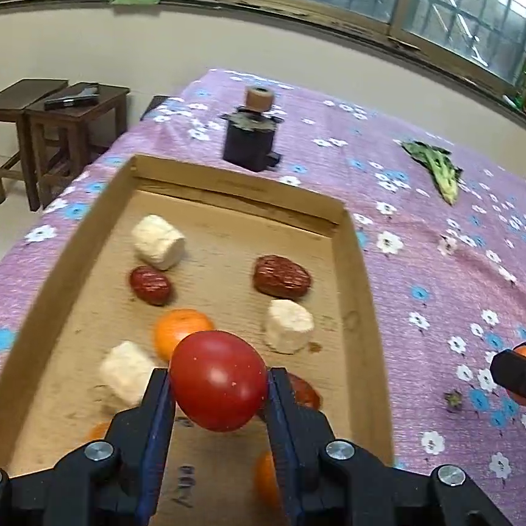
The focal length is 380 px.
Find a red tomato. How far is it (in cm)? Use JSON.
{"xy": [217, 376], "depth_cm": 10.3}
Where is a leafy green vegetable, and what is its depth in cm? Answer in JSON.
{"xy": [434, 158], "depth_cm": 52.6}
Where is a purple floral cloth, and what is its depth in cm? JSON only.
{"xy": [485, 274], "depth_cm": 34.1}
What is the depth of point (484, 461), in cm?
20.2
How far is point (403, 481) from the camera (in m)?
0.07
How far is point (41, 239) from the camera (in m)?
0.28
